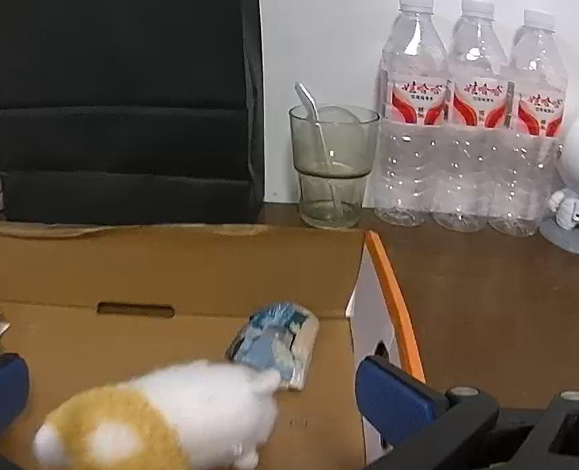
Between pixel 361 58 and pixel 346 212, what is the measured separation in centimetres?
15.6

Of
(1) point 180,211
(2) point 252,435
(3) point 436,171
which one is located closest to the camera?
(2) point 252,435

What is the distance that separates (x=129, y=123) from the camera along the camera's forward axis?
0.41m

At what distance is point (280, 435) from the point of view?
0.26 meters

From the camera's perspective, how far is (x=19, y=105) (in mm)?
414

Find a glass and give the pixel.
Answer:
[333, 166]

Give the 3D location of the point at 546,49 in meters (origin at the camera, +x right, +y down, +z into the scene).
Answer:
(0.256, -0.175, 0.420)

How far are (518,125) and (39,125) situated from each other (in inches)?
17.93

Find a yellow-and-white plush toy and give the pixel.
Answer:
[165, 419]

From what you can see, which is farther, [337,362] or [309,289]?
[309,289]

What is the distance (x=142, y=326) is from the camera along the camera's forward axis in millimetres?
341

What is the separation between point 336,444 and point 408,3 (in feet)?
1.23

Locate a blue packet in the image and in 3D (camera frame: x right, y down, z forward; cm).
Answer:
[278,340], at (-0.6, 6.4, 30.3)

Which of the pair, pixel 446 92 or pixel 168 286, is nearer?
pixel 168 286

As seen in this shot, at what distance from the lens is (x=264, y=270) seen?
34.0 centimetres

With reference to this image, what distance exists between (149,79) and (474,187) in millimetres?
331

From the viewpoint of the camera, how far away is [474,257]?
0.46m

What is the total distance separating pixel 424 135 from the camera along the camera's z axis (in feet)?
1.51

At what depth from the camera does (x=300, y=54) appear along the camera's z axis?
1.605 feet

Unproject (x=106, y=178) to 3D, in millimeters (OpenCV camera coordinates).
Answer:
(-166, -53, 438)
